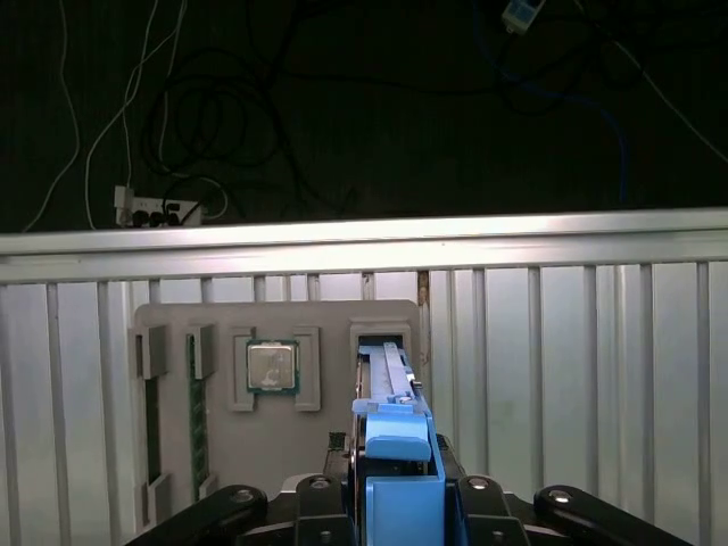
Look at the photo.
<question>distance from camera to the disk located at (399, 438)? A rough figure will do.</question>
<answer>126mm</answer>
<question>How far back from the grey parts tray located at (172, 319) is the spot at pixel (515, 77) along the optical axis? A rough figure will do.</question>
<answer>805mm</answer>
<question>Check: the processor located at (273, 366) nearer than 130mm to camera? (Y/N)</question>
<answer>N</answer>
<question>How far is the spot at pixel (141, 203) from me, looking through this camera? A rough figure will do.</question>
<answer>1174mm</answer>
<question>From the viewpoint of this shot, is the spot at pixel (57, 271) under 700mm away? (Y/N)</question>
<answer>Y</answer>
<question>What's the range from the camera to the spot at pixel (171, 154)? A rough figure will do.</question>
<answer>1176mm</answer>
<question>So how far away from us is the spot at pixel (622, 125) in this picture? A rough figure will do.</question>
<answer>1126mm</answer>
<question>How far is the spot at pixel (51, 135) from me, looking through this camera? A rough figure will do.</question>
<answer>1197mm</answer>
